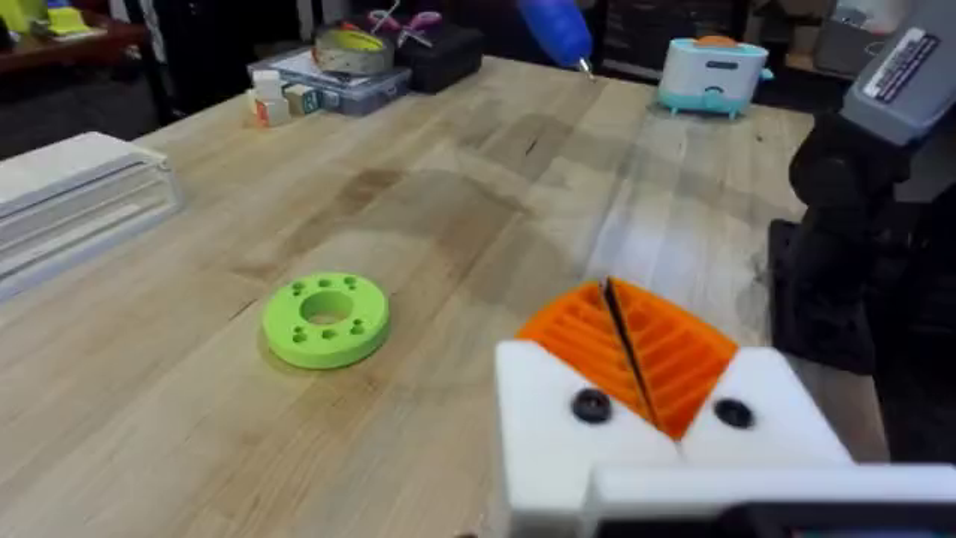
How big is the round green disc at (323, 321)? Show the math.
Real span ≈ 8.5 cm
Endpoints: (263, 321), (387, 321)
Apparent span = 387 - 263 = 124 px
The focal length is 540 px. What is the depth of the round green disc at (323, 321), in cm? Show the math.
Depth = focal length × real span / apparent span = 540 × 8.5 / 124 = 37.0 cm
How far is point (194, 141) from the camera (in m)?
0.641
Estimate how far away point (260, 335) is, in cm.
39.3
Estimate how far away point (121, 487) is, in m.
0.296
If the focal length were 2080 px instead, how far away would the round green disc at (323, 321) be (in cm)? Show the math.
Depth = focal length × real span / apparent span = 2080 × 8.5 / 124 = 142.6 cm
